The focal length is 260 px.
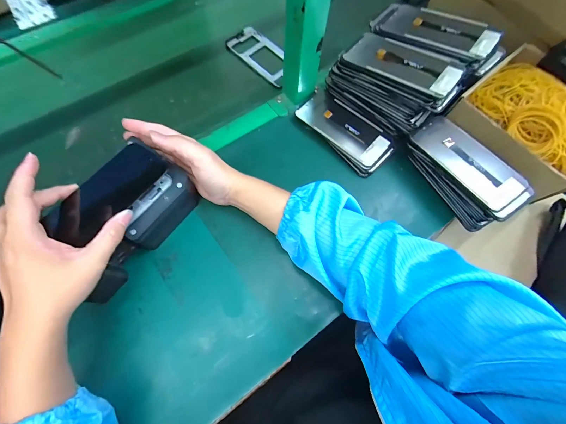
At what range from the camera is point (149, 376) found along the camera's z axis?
12.28 inches

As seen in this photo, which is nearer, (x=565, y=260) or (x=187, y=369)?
(x=187, y=369)

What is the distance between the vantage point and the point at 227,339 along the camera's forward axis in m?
0.326

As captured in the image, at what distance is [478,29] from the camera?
14.05 inches

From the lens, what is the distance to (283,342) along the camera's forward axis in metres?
0.325

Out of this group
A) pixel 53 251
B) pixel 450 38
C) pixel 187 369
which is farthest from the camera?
pixel 450 38

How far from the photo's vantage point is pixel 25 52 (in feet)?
1.557

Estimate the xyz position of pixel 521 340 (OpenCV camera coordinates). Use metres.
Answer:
(0.175, 0.094, 0.187)

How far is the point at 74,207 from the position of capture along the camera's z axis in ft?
1.037

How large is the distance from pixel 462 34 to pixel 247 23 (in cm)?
39.4

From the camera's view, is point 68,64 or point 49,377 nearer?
point 49,377

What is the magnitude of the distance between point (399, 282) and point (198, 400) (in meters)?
0.269

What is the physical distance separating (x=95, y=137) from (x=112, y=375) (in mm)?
367

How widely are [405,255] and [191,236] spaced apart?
27.9 cm

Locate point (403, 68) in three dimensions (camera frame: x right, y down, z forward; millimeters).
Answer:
(169, -201, 359)

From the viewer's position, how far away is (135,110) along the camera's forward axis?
451 millimetres

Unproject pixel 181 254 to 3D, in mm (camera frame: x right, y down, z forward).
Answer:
(-143, 60, 359)

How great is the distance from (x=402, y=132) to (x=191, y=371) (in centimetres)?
45.6

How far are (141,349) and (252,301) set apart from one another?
0.478 ft

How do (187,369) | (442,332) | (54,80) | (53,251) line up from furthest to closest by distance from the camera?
(54,80) → (187,369) → (53,251) → (442,332)

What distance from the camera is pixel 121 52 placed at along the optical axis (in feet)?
1.681

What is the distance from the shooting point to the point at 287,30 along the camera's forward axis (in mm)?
352

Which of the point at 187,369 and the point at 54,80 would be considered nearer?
the point at 187,369
